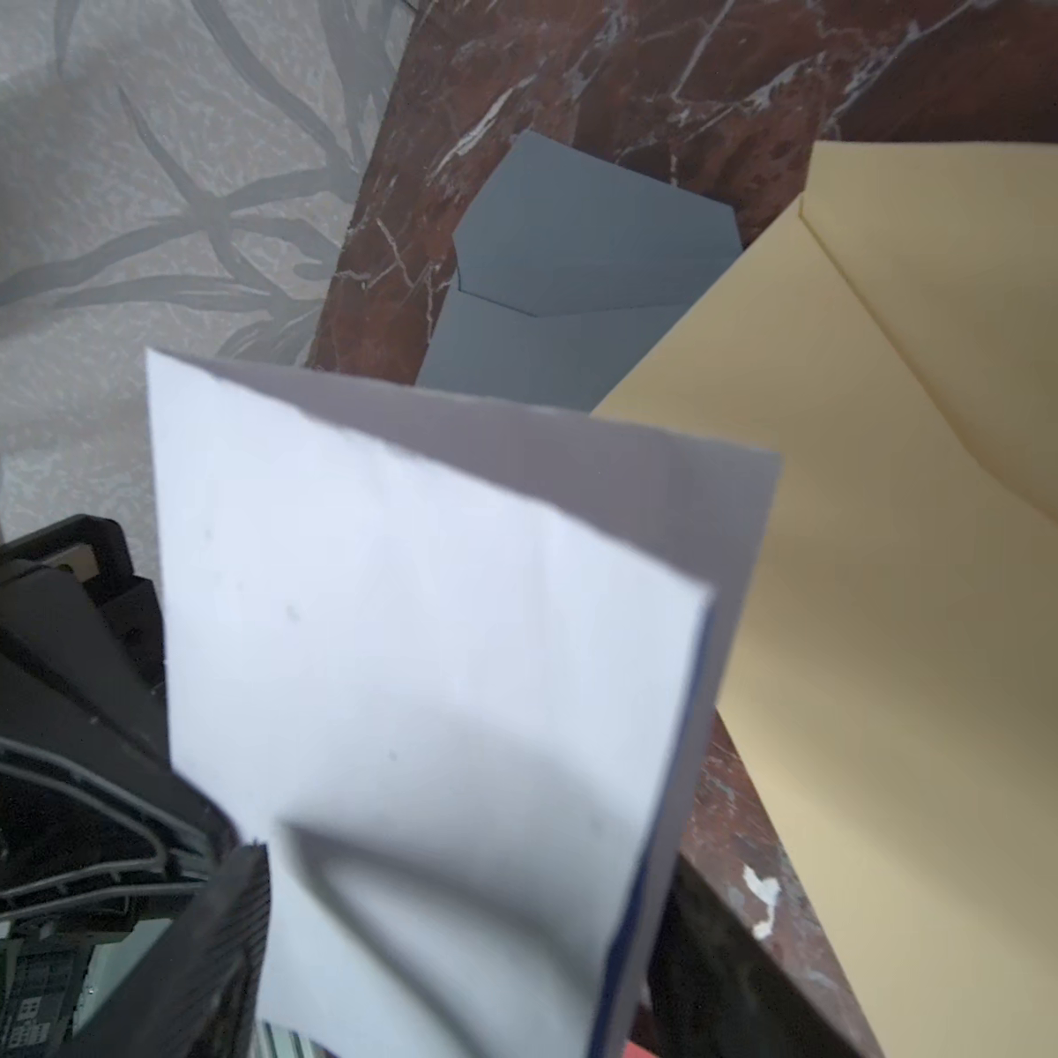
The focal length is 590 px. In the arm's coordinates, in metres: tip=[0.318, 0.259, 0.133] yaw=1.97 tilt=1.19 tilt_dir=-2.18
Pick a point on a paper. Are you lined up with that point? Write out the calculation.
Paper: at (426, 641)
Going straight down, the gripper lands at: (454, 871)
Gap right in the picture ~ 0.033 m (measured in the arm's xy plane; from this camera angle, the point appears left of the landing spot)
Gap up in the picture ~ 0.023 m
Picture right, in the arm's axes = (cos(yaw), sin(yaw)) = (cos(1.97), sin(1.97)) = (-0.389, 0.921)
Picture up, in the arm's axes = (-sin(yaw), cos(yaw)) = (-0.921, -0.389)
Move = gap right * picture right + gap up * picture up = 0.033 * (-0.389, 0.921) + 0.023 * (-0.921, -0.389) = (-0.034, 0.021) m
Target = tip + move = (0.318, 0.259) + (-0.034, 0.021) = (0.284, 0.280) m
Distance to move = sqrt((-0.034)**2 + 0.021**2) = 0.040 m
Lined up (within 0.02 m)? 0.040 >= 0.02, so no
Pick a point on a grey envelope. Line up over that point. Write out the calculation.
Grey envelope: at (576, 303)
Going straight down, the gripper lands at: (454, 871)
Gap right in the picture ~ -0.055 m (measured in the arm's xy plane; from this camera angle, the point appears right of the landing spot)
Gap up in the picture ~ 0.225 m
Picture right, in the arm's axes = (cos(yaw), sin(yaw)) = (cos(1.97), sin(1.97)) = (-0.389, 0.921)
Picture up, in the arm's axes = (-sin(yaw), cos(yaw)) = (-0.921, -0.389)
Move = gap right * picture right + gap up * picture up = -0.055 * (-0.389, 0.921) + 0.225 * (-0.921, -0.389) = (-0.186, -0.138) m
Target = tip + move = (0.318, 0.259) + (-0.186, -0.138) = (0.132, 0.121) m
Distance to move = sqrt((-0.186)**2 + (-0.138)**2) = 0.232 m
Already lined up (within 0.02 m)? 0.232 >= 0.02, so no
